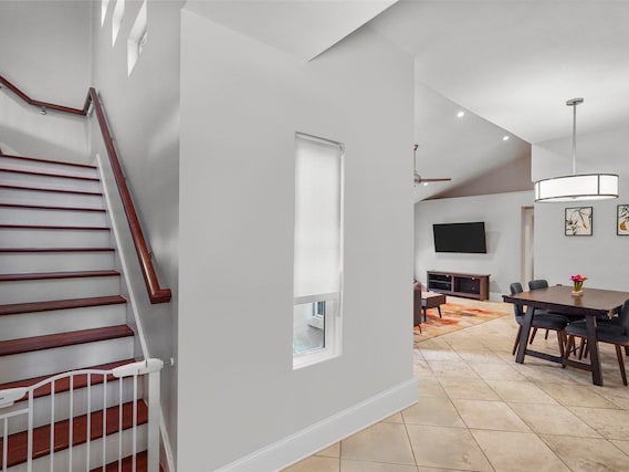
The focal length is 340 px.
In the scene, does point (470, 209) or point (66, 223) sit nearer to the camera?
point (66, 223)

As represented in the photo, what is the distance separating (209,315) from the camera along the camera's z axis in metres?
1.77

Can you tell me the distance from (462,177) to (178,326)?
8522 millimetres

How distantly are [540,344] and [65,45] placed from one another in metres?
7.77

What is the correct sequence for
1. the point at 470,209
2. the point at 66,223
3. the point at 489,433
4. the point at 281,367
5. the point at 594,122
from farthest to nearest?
the point at 470,209 > the point at 594,122 > the point at 66,223 > the point at 489,433 > the point at 281,367

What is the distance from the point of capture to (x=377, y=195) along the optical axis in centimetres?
264

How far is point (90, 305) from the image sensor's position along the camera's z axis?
2255mm

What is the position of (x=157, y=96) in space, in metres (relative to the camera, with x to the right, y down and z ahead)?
(-0.95, -0.85, 2.03)

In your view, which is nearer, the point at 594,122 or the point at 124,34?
the point at 124,34

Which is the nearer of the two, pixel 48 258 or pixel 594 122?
pixel 48 258

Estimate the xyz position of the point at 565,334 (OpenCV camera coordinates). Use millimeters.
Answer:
(2969, 1164, 4002)

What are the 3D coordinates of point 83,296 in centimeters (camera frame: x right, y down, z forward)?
(-171, 45, 247)

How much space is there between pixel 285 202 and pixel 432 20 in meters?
1.75

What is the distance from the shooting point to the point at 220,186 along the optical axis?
182 centimetres

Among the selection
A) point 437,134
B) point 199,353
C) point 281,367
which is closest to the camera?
point 199,353

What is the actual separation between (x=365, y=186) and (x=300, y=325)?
113 cm

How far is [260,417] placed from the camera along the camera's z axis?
1960 millimetres

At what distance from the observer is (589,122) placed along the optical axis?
14.9 feet

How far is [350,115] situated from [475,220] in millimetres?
7502

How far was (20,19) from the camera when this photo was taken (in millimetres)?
4327

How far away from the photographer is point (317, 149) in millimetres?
2301

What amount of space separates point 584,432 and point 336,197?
2.53 m

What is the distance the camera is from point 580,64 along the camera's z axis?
120 inches
